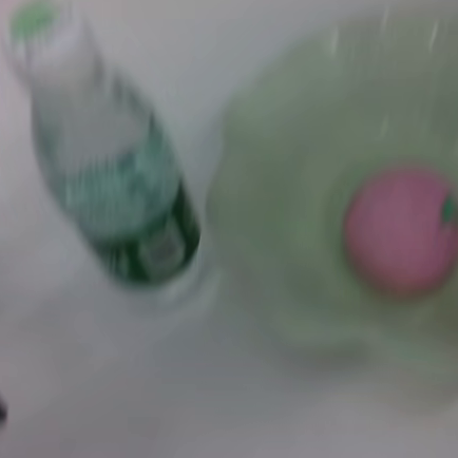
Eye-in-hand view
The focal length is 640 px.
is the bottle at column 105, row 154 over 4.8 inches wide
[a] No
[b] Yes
[a]
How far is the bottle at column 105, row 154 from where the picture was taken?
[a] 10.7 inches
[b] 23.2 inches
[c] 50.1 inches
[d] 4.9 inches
[a]
